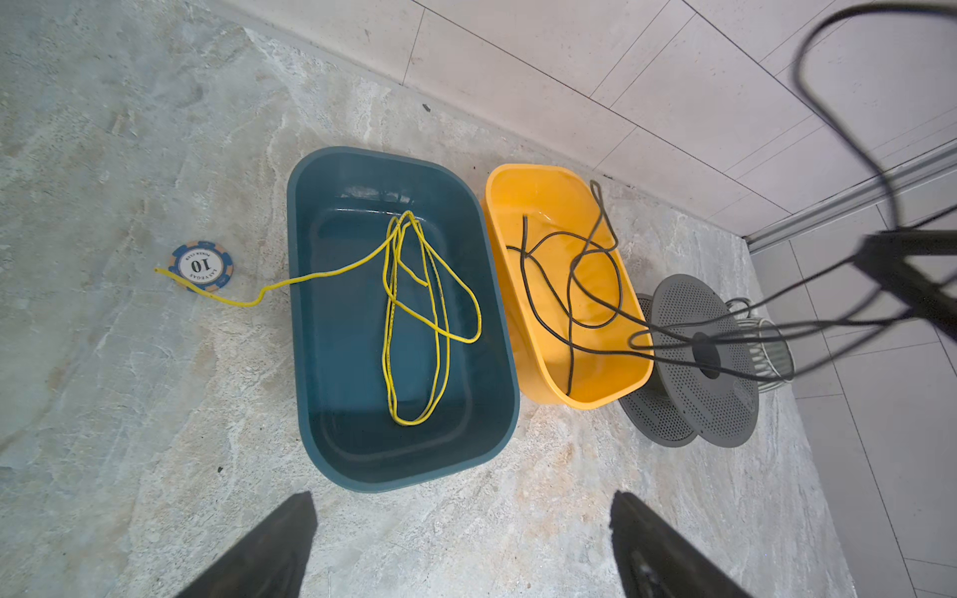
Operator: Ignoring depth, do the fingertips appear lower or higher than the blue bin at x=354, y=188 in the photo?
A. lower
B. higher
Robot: A.
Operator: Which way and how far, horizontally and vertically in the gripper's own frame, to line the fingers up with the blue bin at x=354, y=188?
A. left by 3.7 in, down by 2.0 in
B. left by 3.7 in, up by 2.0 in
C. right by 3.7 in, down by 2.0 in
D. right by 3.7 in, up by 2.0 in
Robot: B.
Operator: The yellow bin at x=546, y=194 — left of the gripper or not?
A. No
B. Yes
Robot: A.
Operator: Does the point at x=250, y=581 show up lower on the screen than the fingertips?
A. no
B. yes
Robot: B.
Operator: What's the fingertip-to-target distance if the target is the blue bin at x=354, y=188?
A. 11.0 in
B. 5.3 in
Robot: A.
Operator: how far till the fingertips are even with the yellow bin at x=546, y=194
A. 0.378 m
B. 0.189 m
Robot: A.
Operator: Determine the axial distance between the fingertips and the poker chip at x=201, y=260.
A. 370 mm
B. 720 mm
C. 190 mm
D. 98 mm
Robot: C.
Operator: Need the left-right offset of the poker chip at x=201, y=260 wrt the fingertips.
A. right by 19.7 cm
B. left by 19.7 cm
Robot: B.
